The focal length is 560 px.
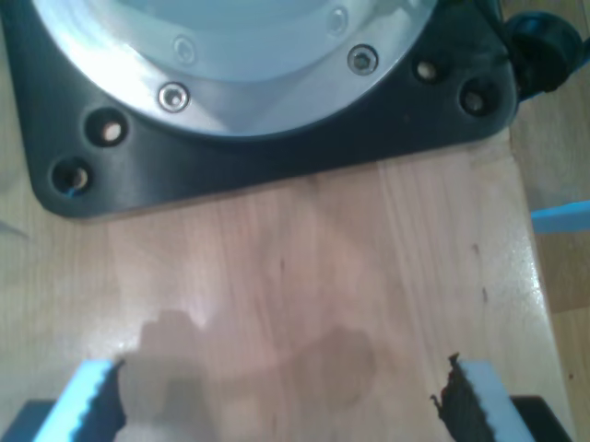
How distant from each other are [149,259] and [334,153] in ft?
0.21

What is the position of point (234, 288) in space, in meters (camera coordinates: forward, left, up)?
(0.170, 0.019, -0.019)

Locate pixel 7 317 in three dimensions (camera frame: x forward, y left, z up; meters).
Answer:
(0.168, 0.086, -0.027)

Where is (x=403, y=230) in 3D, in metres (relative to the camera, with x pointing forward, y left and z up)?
(0.172, -0.033, -0.002)

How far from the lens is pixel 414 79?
0.15 meters

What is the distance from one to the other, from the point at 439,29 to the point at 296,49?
60 millimetres

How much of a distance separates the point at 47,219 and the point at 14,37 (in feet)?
0.18

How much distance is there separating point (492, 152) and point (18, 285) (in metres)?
0.15

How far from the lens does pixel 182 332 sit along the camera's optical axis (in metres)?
0.17

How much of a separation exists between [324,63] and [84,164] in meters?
0.08

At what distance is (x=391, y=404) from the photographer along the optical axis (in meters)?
0.17

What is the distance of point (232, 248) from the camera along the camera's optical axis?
0.17 metres

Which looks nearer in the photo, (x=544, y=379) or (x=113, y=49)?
(x=113, y=49)

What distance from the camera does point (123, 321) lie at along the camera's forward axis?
0.17m

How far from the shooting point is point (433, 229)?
17.2cm

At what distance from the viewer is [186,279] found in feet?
0.56

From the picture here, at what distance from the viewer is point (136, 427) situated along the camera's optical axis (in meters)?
0.17

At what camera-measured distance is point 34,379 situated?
168 millimetres
